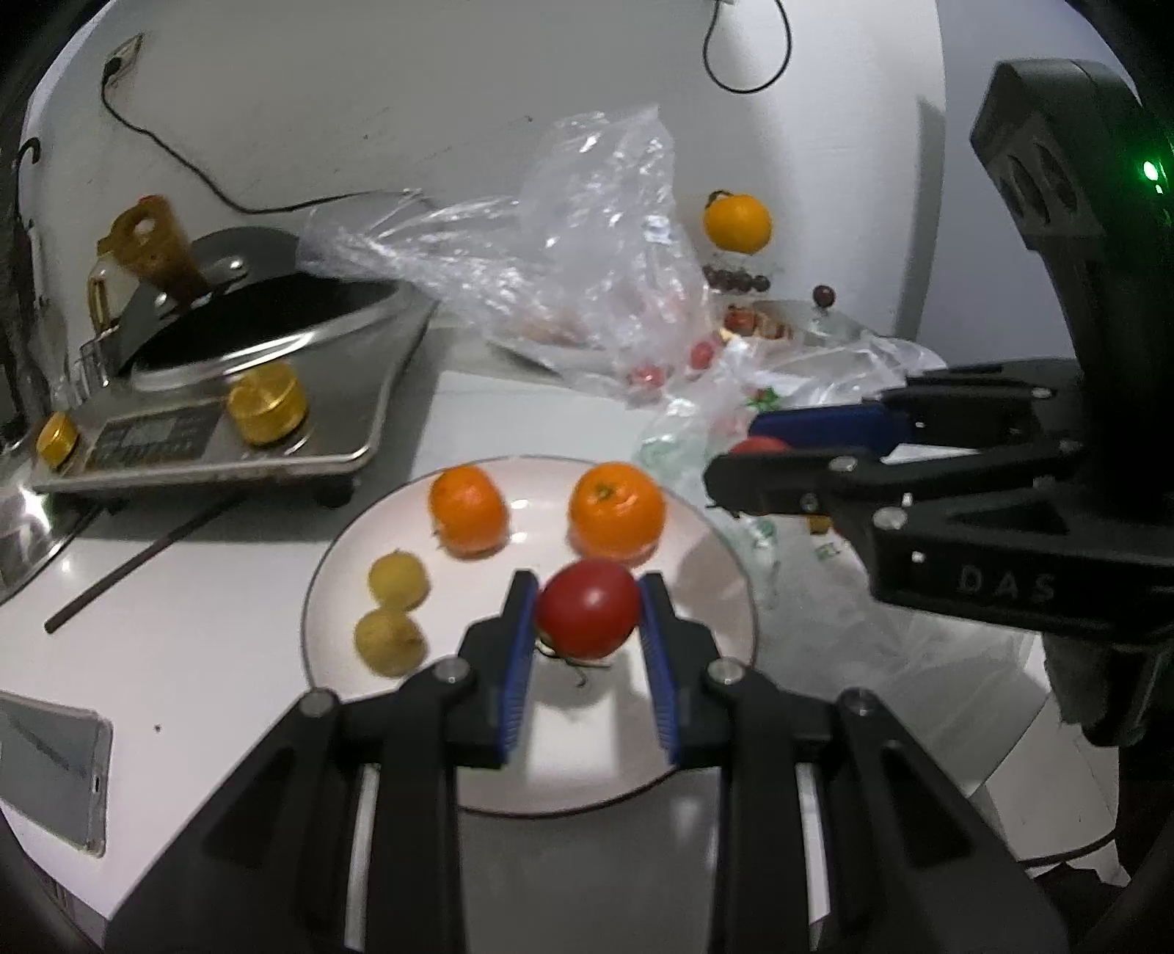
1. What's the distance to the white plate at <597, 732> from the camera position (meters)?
0.139 meters
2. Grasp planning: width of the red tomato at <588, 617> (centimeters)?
2.8 centimeters
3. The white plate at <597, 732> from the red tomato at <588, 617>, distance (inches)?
2.7 inches
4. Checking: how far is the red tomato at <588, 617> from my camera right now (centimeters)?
10.3 centimeters
